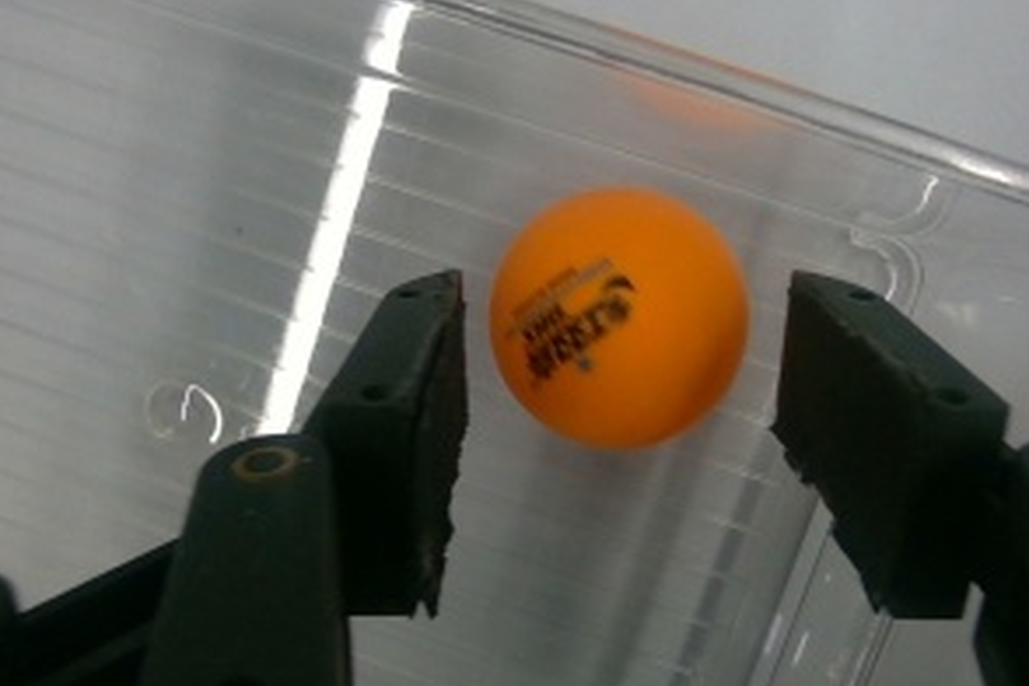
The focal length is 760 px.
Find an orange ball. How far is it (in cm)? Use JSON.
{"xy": [617, 309], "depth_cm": 9.0}
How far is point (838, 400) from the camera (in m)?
0.083
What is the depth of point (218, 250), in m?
0.156
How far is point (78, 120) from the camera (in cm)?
15.6
